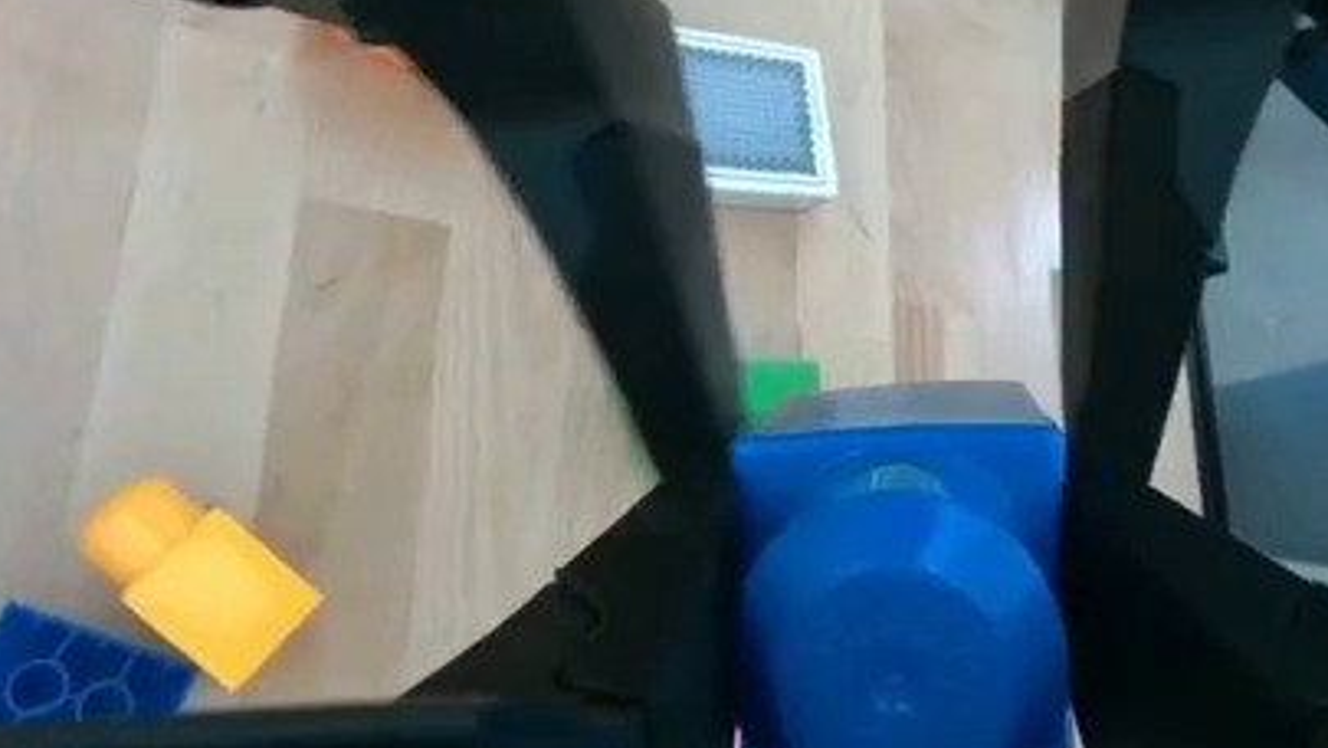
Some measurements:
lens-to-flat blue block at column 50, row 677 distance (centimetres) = 26.2
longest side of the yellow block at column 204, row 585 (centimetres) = 5.9
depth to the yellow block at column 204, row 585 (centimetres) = 27.5
